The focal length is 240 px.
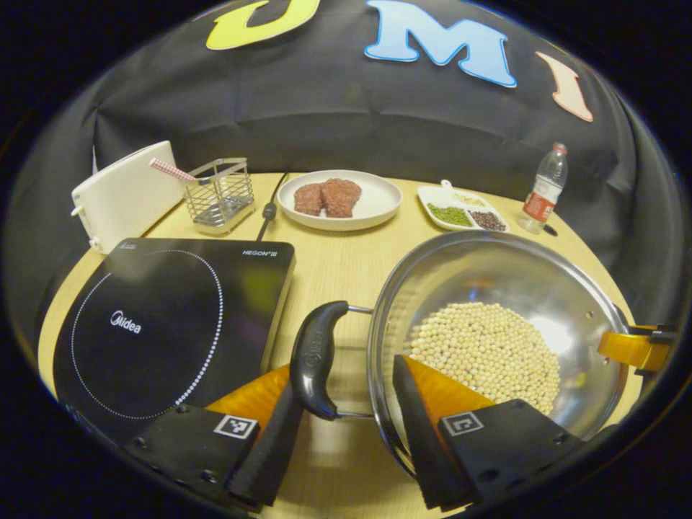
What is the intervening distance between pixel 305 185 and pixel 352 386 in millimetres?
393

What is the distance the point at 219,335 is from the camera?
144 millimetres

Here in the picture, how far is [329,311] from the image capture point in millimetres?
141

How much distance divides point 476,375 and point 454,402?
113 mm

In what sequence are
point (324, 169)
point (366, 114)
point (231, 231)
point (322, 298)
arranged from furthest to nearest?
point (324, 169), point (366, 114), point (231, 231), point (322, 298)

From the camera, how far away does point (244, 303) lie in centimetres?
17.0

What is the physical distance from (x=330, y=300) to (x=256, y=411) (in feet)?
0.568

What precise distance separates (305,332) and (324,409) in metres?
0.052

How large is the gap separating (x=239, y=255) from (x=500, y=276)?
288mm

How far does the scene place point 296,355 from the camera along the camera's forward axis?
11.5 cm

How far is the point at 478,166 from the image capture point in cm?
46.9

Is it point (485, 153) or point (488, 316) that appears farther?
point (485, 153)

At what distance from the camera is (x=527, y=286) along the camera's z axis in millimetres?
215

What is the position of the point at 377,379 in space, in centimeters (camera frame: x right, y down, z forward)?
(1.7, 7.5, 11.1)

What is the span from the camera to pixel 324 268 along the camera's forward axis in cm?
28.7

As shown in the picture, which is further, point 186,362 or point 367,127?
point 367,127

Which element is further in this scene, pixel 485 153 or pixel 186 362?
pixel 485 153

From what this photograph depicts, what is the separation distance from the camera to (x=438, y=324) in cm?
20.8

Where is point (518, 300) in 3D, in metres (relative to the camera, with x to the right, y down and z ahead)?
(0.209, 0.055, 0.218)

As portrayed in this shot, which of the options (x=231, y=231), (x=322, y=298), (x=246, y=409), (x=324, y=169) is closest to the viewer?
(x=246, y=409)

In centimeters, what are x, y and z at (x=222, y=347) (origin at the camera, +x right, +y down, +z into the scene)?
(-8.9, 7.2, 13.7)

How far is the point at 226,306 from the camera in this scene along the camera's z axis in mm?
165

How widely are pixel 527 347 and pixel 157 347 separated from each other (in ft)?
1.155
